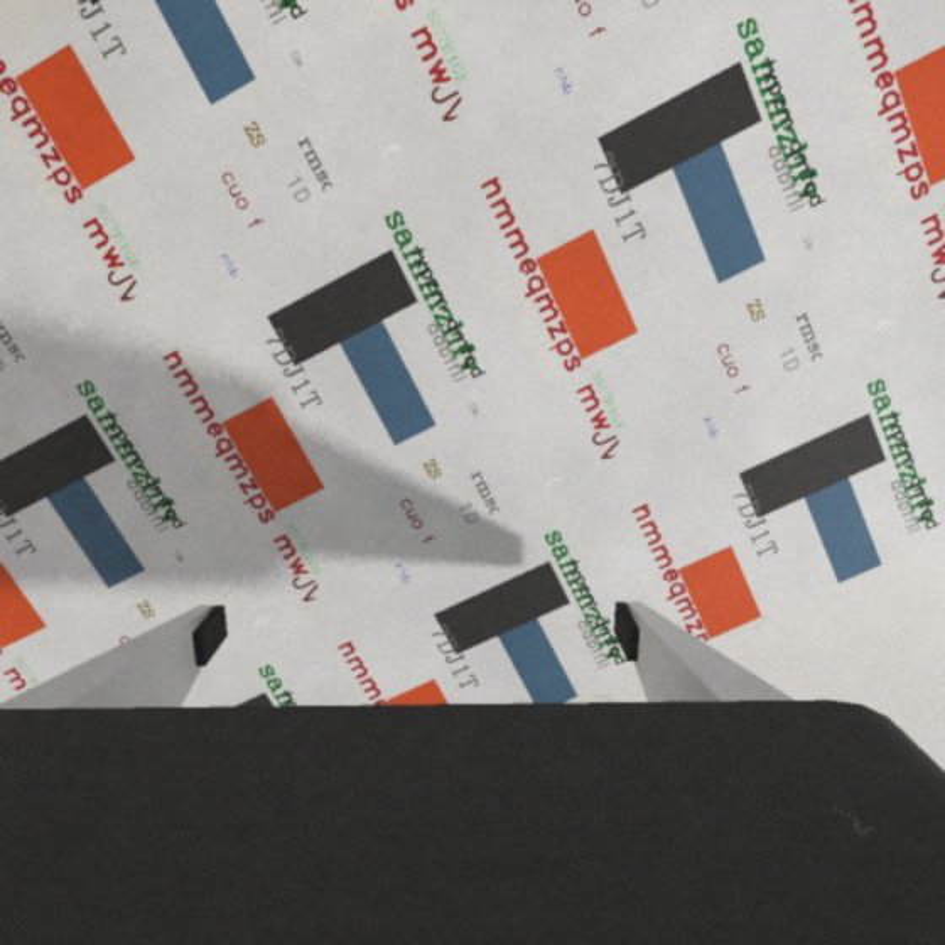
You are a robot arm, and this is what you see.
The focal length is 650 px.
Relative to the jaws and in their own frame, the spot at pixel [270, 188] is 1 inch to the left, 4 inches up and 1 inch forward.
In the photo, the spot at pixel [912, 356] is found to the right of the gripper.
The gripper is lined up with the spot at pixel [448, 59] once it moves 0 inches to the right and 5 inches up.
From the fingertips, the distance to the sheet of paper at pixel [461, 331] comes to 3 inches.
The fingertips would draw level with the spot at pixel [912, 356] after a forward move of 1 inch.
